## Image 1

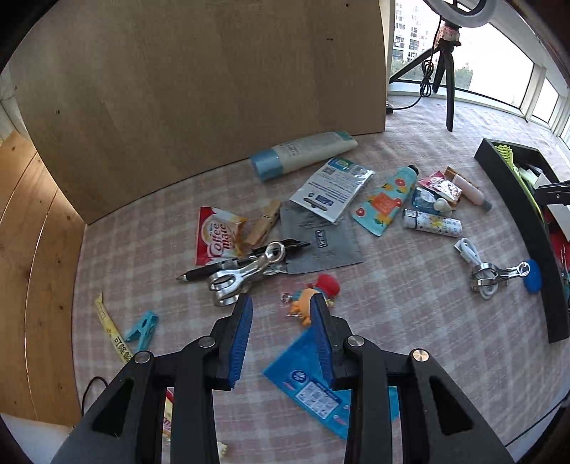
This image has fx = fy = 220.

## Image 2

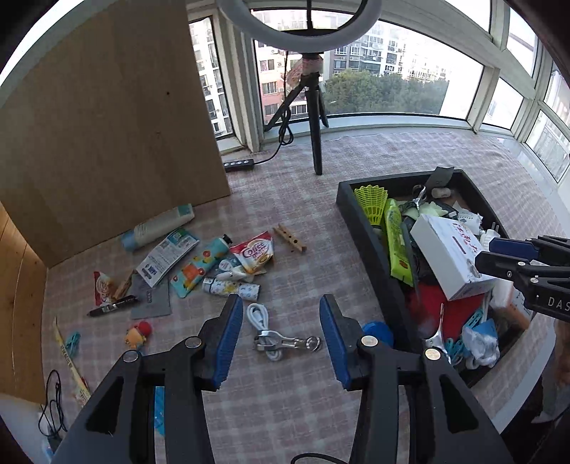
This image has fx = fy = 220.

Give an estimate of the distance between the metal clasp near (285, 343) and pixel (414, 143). I'd say 55.1cm.
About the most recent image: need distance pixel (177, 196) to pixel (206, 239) They're about 9.8cm apart.
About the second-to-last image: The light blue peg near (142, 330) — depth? Roughly 19.1cm from the viewpoint.
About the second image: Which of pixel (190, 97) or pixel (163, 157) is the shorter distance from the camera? Pixel (190, 97) is nearer the lens.
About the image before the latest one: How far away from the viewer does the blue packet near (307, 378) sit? It's about 16.0cm away.
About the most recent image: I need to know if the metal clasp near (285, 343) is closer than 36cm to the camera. yes
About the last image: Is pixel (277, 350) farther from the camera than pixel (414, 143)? no
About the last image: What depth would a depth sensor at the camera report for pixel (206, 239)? Estimated at 33.2cm.
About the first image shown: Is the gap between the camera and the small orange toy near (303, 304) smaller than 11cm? no
